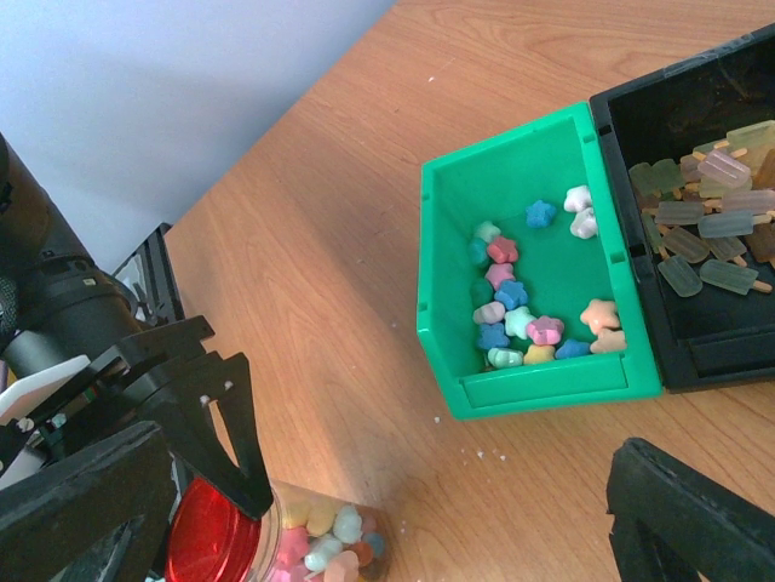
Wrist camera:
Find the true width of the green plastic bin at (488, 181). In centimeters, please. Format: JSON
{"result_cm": 12.0}
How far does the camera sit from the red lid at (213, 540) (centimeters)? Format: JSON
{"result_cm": 22.3}
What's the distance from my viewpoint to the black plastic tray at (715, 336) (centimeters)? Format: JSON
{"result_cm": 22.9}
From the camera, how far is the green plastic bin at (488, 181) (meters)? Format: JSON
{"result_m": 0.354}
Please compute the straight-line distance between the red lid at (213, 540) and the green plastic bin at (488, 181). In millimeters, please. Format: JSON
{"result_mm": 286}
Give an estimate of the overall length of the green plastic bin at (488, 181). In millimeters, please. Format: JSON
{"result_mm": 183}
